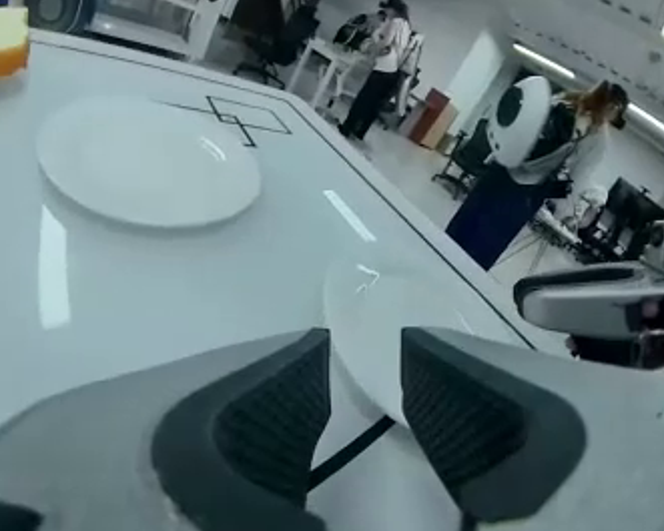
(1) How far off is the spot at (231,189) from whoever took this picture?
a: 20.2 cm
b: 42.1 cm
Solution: a
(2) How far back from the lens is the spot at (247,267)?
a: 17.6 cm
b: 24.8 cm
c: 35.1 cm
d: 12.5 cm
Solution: a
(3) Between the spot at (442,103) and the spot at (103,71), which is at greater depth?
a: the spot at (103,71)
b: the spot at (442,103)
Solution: b
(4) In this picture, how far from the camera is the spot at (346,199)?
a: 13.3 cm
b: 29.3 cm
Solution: b
